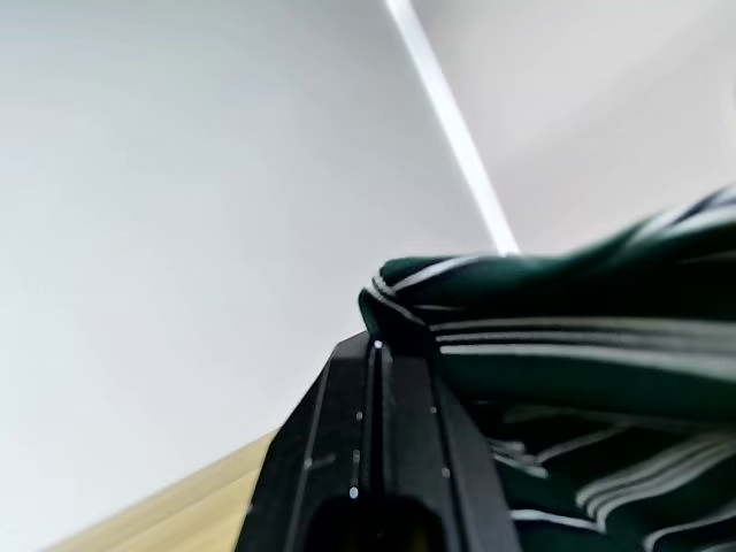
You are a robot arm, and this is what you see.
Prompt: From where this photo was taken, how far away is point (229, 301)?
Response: About 61.4 cm.

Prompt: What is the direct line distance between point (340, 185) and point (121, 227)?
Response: About 41.7 cm.

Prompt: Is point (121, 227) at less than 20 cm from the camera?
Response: No.

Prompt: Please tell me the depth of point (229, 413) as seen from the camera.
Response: About 59.0 cm.

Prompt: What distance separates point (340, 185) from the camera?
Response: About 77.0 cm.

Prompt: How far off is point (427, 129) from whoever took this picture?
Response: About 93.6 cm.

